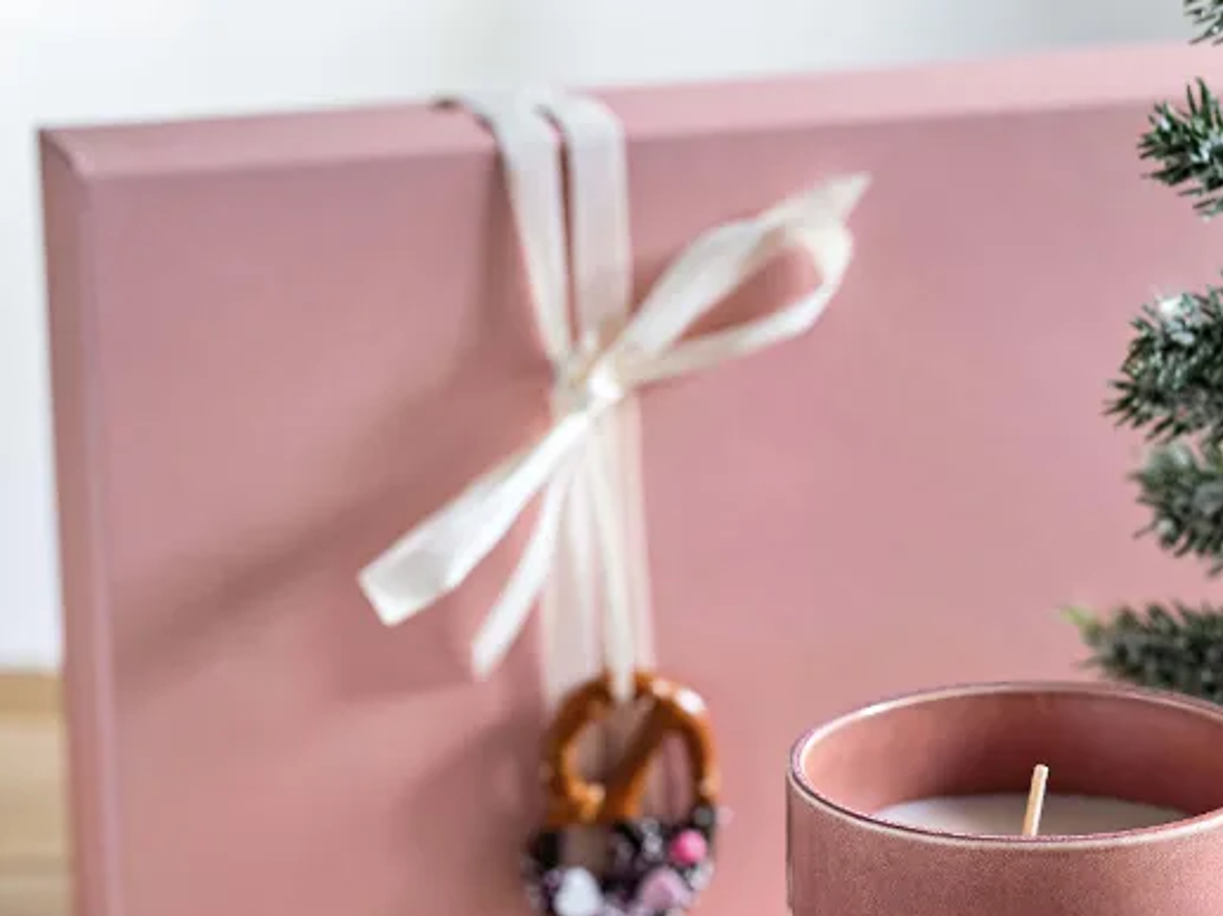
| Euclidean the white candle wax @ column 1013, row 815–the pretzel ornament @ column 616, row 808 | 10.8 centimeters |
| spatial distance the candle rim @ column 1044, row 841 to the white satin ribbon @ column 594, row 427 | 17.0 centimeters |
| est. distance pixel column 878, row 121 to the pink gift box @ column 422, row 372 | 10.1 centimeters |
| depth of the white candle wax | 68.1 centimeters |
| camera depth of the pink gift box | 73.1 centimeters |
